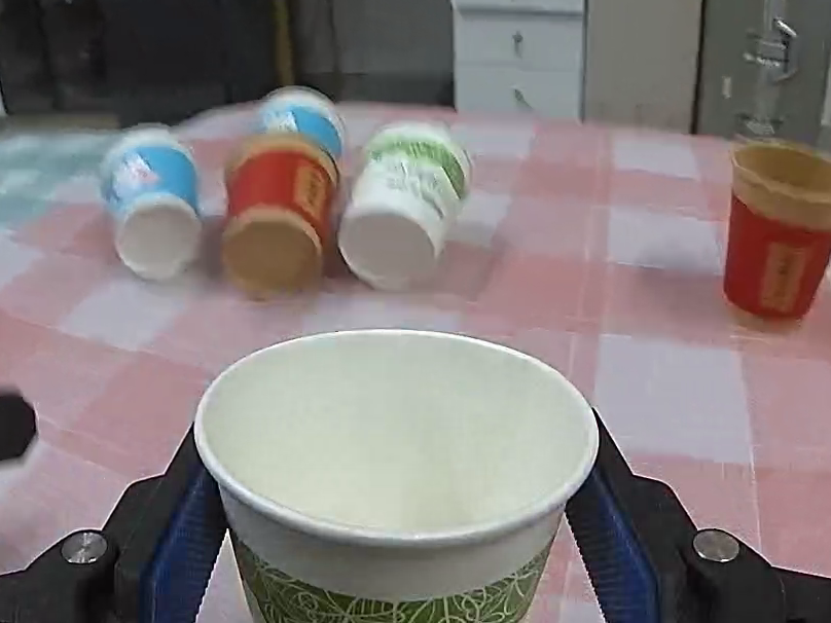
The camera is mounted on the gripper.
Knock the red cup at pixel (793, 195) into the white cup at pixel (410, 186): which way does the white cup at pixel (410, 186) go on camera, right or left? left
Measuring how far the white cup at pixel (410, 186) is from the red cup at pixel (793, 195), with the tape's end hooked on the white cup at pixel (410, 186), which way does the tape run across the photo: left or right? right
